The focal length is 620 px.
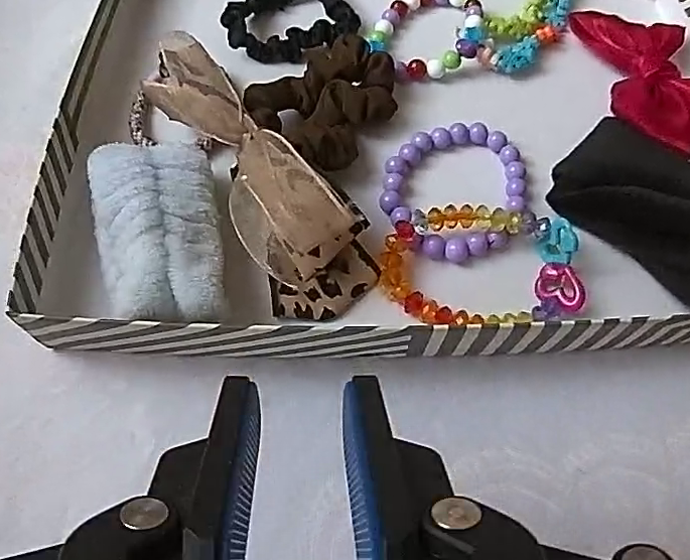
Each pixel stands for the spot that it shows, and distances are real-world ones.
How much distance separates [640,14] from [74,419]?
0.37m

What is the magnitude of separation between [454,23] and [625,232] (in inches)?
5.88

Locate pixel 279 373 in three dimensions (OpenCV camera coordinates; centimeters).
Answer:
(-2.4, 3.5, 23.2)

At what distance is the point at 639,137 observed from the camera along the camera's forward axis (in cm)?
24.2

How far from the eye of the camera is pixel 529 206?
0.26m

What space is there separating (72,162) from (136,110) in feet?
0.15

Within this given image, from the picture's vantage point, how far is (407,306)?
0.24m

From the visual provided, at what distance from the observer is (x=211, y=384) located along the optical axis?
230mm

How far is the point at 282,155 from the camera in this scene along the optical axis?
0.772 feet

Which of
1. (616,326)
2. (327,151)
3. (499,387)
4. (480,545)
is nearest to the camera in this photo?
(480,545)

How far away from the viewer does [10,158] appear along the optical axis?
279 millimetres

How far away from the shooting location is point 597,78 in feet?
0.97

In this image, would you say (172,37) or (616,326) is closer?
(616,326)

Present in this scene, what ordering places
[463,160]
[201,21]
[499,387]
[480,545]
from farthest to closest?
[201,21], [463,160], [499,387], [480,545]

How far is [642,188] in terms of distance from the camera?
231 millimetres

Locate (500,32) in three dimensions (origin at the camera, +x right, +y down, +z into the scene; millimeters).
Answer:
(82, -126, 297)

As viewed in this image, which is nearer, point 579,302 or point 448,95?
point 579,302

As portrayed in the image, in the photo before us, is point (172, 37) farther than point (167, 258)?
Yes

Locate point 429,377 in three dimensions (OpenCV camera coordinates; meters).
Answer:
(0.032, 0.037, 0.231)

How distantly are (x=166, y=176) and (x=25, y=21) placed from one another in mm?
198

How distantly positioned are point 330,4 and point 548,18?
121 millimetres

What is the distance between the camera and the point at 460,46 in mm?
284

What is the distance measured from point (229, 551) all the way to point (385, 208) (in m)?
0.19
